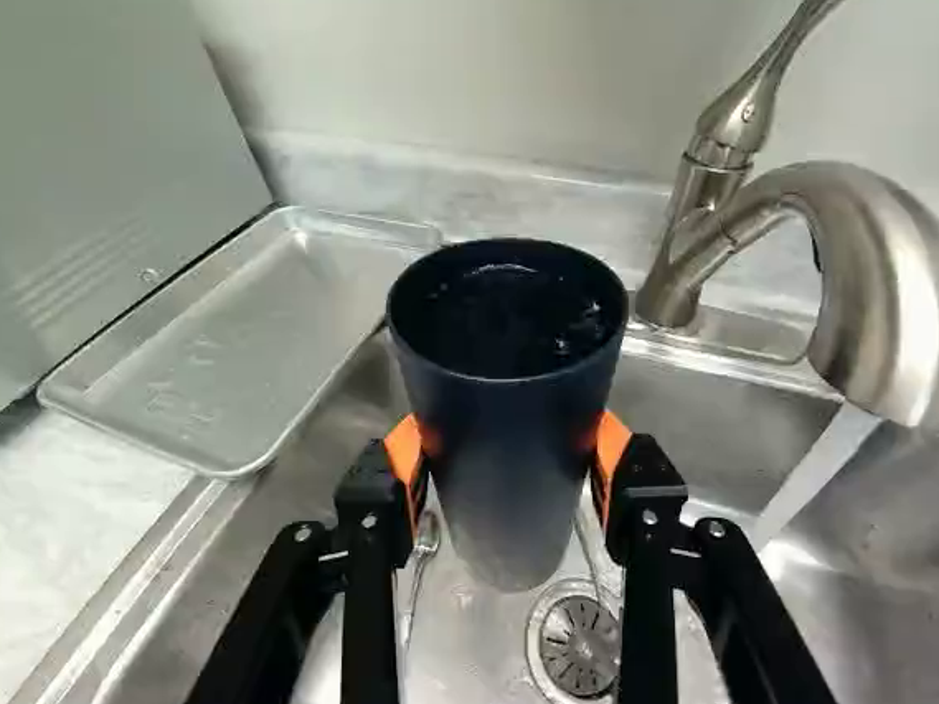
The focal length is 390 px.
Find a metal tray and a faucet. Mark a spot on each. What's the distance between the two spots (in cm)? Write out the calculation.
Metal tray: pixel (233, 358), depth ≈ 36.5 cm
Faucet: pixel (903, 274), depth ≈ 12.6 cm
Gap across the image ≈ 38.6 cm
Depth gap = 36.5 - 12.6 = 23.9 cm
Straight-line distance = √(gap across the image² + depth gap²) = √(38.6² + 23.9²) = 45.4 cm
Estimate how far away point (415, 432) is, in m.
0.159
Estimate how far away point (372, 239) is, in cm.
49.0
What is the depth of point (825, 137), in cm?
33.5
